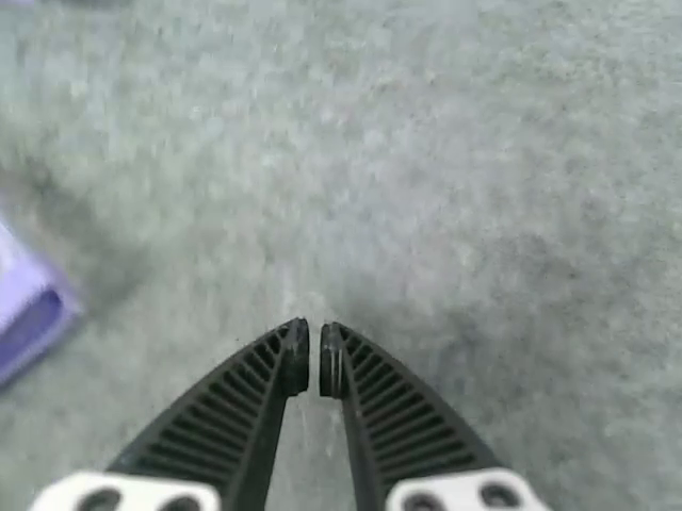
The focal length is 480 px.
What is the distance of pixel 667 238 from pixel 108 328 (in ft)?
0.697

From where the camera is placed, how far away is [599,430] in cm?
16.0

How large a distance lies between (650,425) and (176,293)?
6.65 inches

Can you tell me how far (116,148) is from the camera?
194mm

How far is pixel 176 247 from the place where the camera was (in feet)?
0.583

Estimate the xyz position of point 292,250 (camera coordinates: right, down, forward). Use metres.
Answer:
(-0.022, -0.002, 0.180)

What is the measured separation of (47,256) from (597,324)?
20.0 centimetres

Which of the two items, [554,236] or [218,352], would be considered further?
[554,236]

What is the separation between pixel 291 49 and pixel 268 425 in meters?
0.180

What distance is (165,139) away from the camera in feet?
0.647

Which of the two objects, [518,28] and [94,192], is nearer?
[94,192]

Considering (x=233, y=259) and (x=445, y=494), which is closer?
(x=445, y=494)

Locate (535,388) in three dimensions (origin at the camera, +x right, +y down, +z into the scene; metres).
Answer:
(0.063, 0.045, 0.165)

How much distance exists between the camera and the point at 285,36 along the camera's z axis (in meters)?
0.225

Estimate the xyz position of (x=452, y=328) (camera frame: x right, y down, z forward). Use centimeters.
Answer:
(3.6, 2.6, 17.1)

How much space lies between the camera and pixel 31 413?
0.152 metres

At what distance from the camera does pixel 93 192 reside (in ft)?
0.607

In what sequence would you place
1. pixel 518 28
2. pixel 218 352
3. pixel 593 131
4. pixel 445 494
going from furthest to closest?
pixel 518 28 → pixel 593 131 → pixel 218 352 → pixel 445 494

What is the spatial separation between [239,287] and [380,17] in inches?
5.97

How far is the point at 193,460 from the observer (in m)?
0.081

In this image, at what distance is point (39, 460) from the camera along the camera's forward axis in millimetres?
146

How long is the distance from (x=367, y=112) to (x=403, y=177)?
0.036 m

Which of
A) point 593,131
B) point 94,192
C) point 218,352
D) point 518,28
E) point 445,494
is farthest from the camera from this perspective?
point 518,28
